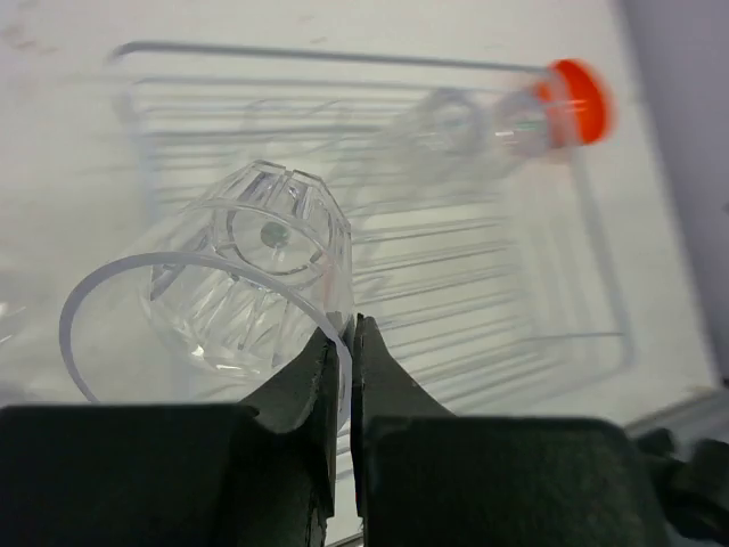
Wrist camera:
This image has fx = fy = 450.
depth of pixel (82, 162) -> About 362 millimeters
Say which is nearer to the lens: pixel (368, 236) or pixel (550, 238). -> Pixel (368, 236)
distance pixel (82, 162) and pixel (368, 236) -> About 259 millimeters
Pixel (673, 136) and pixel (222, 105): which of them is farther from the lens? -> Pixel (673, 136)
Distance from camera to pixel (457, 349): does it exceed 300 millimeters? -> Yes
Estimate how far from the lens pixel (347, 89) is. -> About 479 millimeters
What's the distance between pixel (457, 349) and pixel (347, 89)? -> About 303 millimeters
